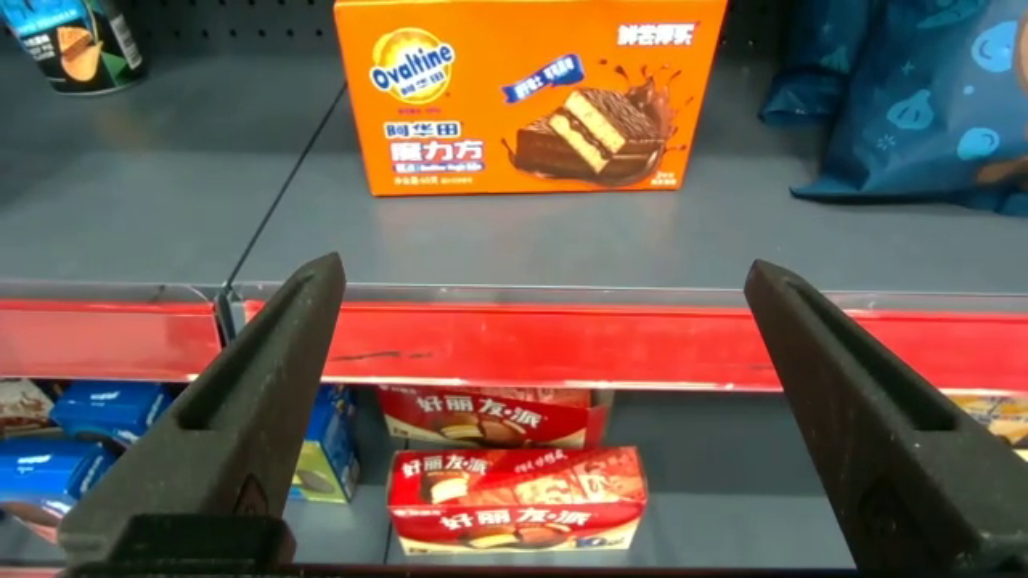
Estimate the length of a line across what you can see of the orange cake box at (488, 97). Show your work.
Actual size ≈ 17.1 cm
Edges: (350, 97), (702, 97)
Size in pixels = 702 - 350 = 352 px
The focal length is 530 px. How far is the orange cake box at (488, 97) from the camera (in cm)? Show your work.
Distance from the camera = focal length · actual size / size in pixels = 530 · 17.1 / 352 = 25.7 cm
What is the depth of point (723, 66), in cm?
42.3
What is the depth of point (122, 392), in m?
0.526
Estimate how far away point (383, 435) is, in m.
0.620
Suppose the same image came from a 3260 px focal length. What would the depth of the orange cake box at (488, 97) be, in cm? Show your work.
Distance from the camera = focal length · actual size / size in pixels = 3260 · 17.1 / 352 = 158.4 cm
